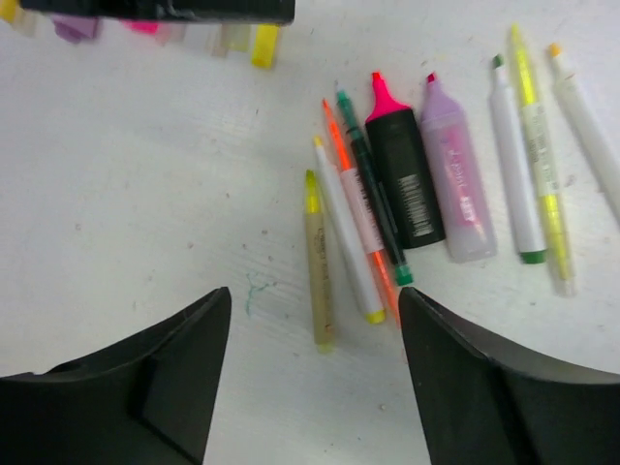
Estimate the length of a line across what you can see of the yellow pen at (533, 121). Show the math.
Real span ≈ 14.6 cm
Edge pixels: (515, 26), (568, 296)
Span in the image = √((568 - 515)² + (296 - 26)²) = 275 px
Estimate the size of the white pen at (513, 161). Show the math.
Real span ≈ 11.1 cm
Edge pixels: (493, 60), (534, 263)
Span in the image = √((534 - 493)² + (263 - 60)²) = 207 px
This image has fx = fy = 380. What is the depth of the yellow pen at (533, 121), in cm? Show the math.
Depth = focal length · real span / span in the image = 380 · 14.6 / 275 = 20.2 cm
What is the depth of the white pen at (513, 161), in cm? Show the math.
Depth = focal length · real span / span in the image = 380 · 11.1 / 207 = 20.4 cm
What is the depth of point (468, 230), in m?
0.196
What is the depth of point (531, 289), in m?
0.202
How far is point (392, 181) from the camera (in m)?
0.204
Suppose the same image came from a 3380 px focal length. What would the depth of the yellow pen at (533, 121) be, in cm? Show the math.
Depth = focal length · real span / span in the image = 3380 · 14.6 / 275 = 179.4 cm
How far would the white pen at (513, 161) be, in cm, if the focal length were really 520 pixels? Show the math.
Depth = focal length · real span / span in the image = 520 · 11.1 / 207 = 27.9 cm
